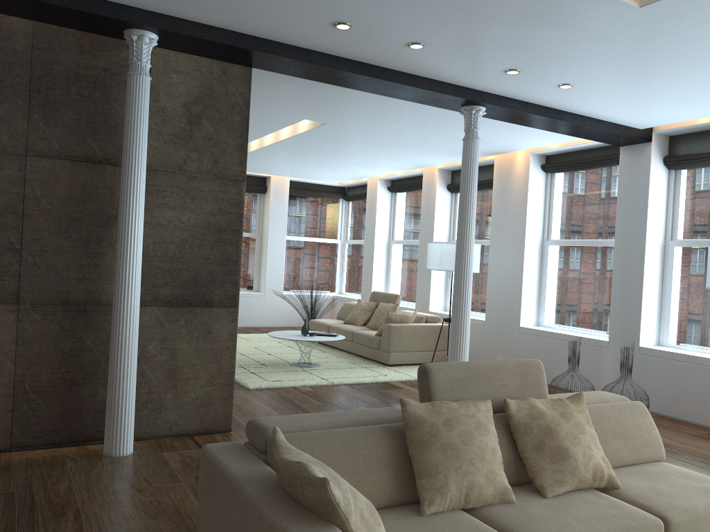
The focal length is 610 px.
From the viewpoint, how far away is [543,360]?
25.7 ft

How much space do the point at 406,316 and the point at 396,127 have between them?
2695mm

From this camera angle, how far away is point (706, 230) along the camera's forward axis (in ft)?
21.2

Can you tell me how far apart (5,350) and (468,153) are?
4029 millimetres

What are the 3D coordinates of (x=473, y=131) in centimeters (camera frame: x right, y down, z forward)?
(109, -123, 562)

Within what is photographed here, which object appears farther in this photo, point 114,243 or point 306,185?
point 306,185

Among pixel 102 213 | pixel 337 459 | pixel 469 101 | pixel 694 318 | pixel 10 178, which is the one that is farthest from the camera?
pixel 694 318

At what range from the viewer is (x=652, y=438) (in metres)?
3.49

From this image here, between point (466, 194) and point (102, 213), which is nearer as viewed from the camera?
point (102, 213)

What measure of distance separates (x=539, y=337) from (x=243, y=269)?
643 centimetres

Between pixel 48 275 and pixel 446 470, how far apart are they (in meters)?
3.07

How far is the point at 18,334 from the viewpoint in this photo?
4.14m

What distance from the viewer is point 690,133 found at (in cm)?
656

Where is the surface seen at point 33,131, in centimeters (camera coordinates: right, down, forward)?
(-216, -90, 414)

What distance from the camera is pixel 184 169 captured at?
4.64m

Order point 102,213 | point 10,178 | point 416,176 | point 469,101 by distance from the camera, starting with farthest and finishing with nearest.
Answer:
point 416,176
point 469,101
point 102,213
point 10,178

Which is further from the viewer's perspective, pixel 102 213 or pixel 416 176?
pixel 416 176

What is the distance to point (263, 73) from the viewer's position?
17.4ft

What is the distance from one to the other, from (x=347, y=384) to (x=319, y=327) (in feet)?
10.3

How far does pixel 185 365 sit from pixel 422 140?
4432 millimetres

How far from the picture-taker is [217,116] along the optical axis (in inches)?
187

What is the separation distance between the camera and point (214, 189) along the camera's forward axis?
4756 millimetres

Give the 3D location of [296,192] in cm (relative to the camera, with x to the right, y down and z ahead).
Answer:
(-120, -152, 1264)
